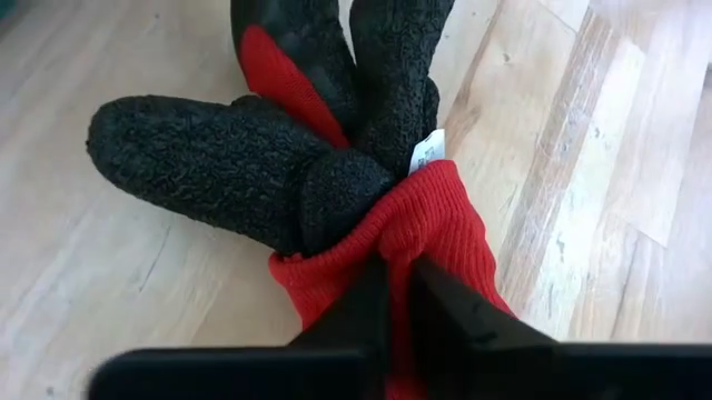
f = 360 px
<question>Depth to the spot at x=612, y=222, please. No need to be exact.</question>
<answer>roughly 15 cm</answer>
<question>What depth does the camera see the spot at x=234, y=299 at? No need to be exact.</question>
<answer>roughly 11 cm</answer>
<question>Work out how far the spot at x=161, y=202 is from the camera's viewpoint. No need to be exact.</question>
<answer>roughly 8 cm</answer>
